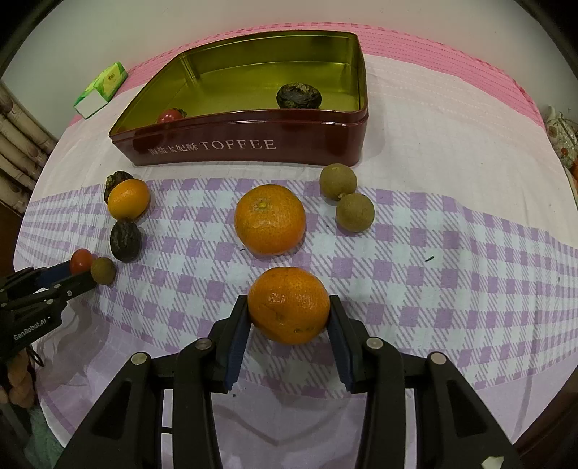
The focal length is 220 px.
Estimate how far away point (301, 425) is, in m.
0.103
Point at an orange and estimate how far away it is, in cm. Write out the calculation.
Position in the image: (289, 305)
Edges: (247, 306), (330, 306)
Size in pixels = 330 - 247 = 83 px
Physical size: about 4.0 cm
Depth = focal length * physical size / size in pixels = 220 * 4.0 / 83 = 10.6 cm
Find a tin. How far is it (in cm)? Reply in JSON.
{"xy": [249, 144], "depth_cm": 14.7}
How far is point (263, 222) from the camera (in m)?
0.116
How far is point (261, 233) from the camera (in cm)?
11.7
